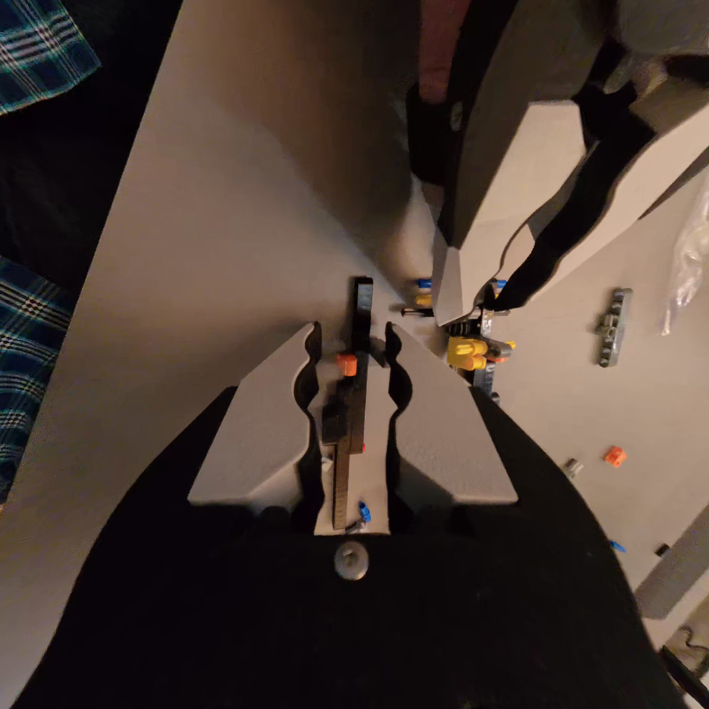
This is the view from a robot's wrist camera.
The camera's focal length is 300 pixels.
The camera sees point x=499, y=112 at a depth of 67 mm.
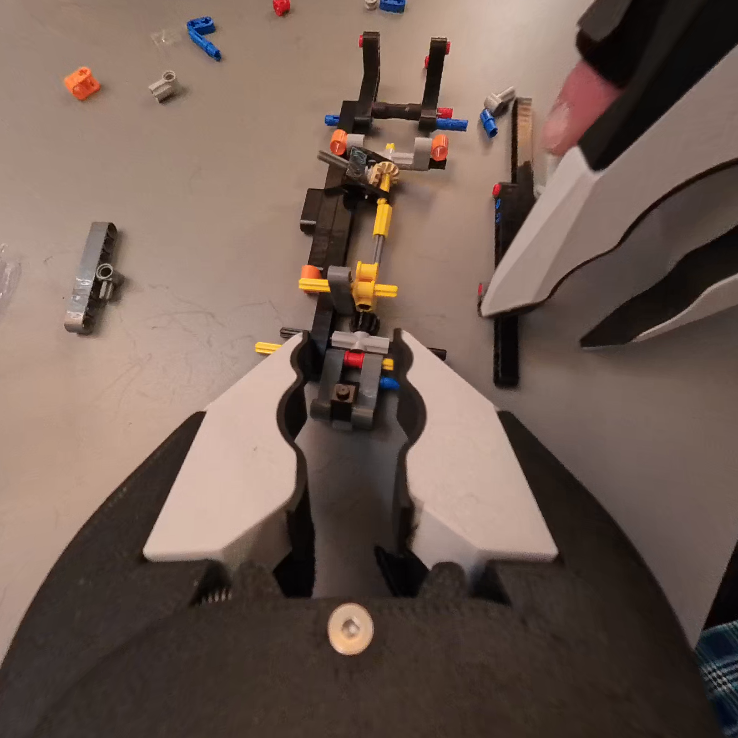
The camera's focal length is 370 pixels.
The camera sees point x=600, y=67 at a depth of 101 mm.
